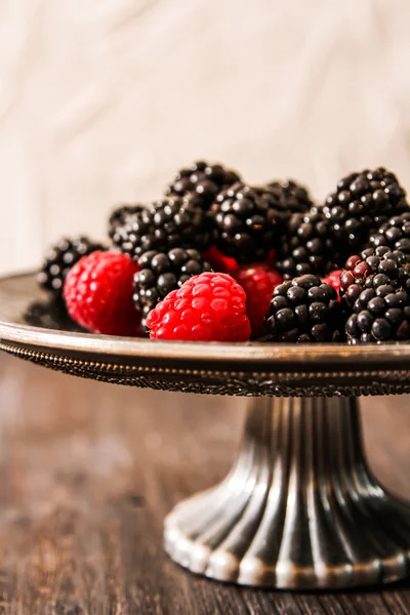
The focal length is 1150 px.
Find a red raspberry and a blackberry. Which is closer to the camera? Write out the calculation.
Red raspberry: at (202, 311), depth ≈ 25.7 cm
Blackberry: at (163, 229), depth ≈ 29.1 cm
Compare the depths: 25.7 < 29.1
Answer: red raspberry
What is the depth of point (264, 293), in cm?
28.6
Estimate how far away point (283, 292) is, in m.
0.262
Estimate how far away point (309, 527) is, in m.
0.292
